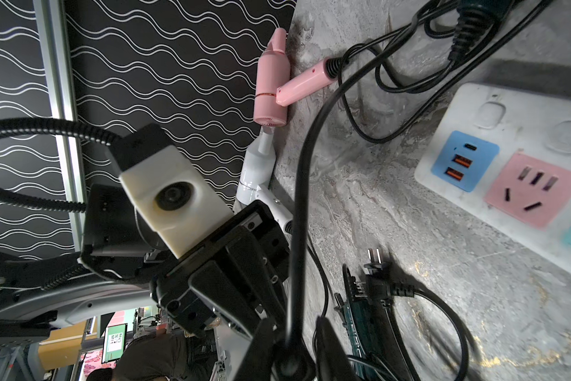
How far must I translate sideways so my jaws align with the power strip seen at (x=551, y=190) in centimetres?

Right 14.0 cm

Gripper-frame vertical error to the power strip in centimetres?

Up 3.5 cm

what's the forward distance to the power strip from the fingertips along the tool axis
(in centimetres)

5.8 cm

